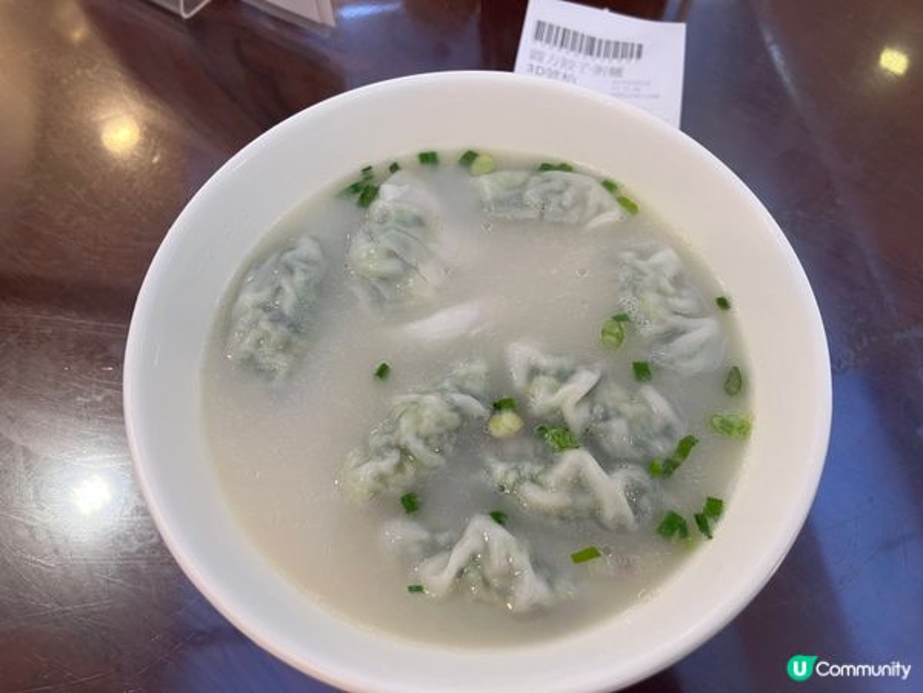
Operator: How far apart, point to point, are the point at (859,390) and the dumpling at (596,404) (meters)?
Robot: About 0.118m apart.
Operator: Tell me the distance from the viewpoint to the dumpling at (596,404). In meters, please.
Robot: It's 0.417m away.
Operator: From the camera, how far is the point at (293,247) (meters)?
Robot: That's 0.451m.
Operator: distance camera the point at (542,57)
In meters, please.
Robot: About 0.535m from the camera.
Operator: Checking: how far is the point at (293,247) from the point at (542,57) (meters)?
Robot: Approximately 0.154m.
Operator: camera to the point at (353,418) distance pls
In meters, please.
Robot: Maybe 0.425m.
